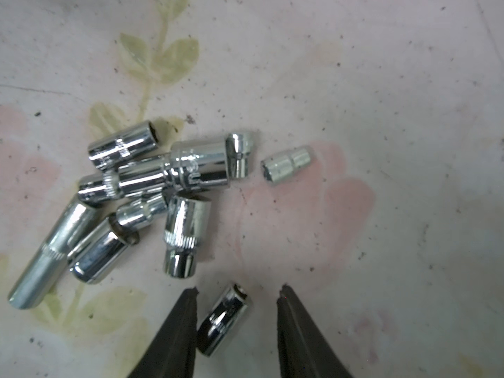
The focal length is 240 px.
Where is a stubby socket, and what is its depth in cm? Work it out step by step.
Pixel: (187, 216)
Edge pixels: (177, 277), (191, 194)
Size in pixels = sqrt((191 - 177)**2 + (277 - 194)**2) = 84 px
Physical size ~ 3.1 cm
Depth = focal length * physical size / size in pixels = 240 * 3.1 / 84 = 8.9 cm
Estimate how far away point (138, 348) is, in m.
0.10
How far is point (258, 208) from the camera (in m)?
0.10
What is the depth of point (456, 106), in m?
0.11
